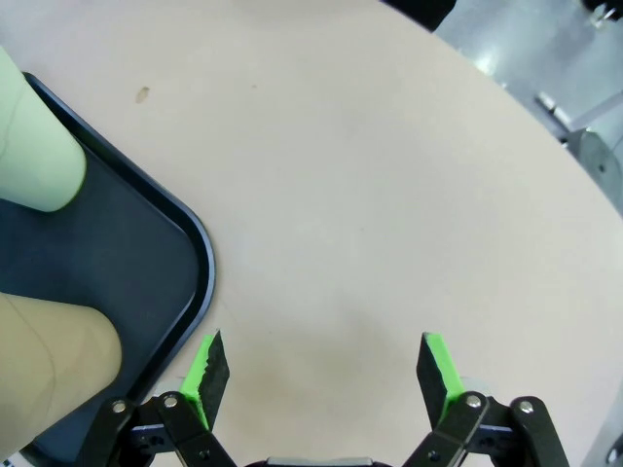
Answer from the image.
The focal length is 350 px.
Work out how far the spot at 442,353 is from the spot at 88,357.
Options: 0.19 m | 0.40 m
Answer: 0.19 m
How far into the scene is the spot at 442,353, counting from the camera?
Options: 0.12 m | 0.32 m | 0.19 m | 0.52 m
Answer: 0.12 m
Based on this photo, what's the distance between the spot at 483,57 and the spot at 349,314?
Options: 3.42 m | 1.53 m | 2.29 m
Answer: 1.53 m
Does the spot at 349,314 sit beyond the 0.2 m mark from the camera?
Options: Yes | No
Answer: Yes
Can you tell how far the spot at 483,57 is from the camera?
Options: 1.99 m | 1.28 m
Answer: 1.28 m
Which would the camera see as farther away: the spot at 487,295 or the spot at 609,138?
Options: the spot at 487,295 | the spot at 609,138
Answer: the spot at 609,138
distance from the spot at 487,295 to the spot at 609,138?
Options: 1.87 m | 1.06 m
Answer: 1.87 m
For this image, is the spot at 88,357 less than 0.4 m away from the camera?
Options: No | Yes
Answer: Yes
